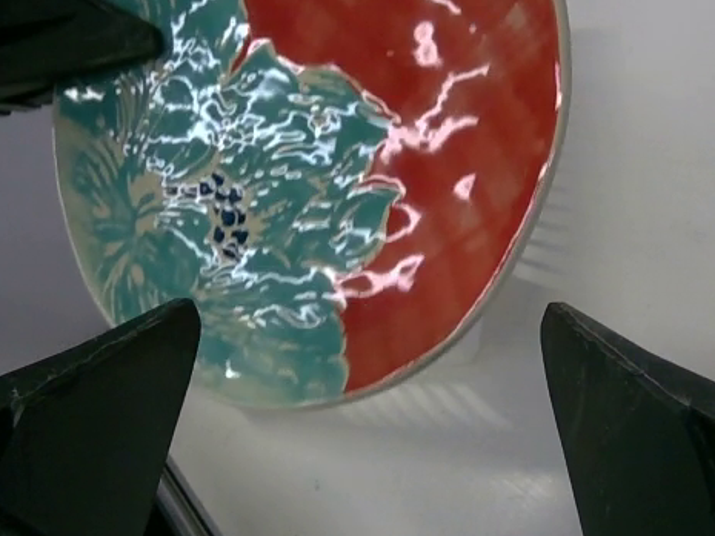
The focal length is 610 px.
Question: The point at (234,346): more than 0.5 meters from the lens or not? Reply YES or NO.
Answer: NO.

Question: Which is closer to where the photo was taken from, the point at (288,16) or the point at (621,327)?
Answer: point at (288,16)

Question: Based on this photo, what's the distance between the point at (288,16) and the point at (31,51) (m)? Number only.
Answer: 0.113

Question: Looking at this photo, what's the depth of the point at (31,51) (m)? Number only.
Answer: 0.251

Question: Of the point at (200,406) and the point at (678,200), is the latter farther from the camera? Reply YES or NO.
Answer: NO.

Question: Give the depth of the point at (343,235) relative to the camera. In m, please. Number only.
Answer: 0.210

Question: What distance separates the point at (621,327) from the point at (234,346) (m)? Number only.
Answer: 0.283

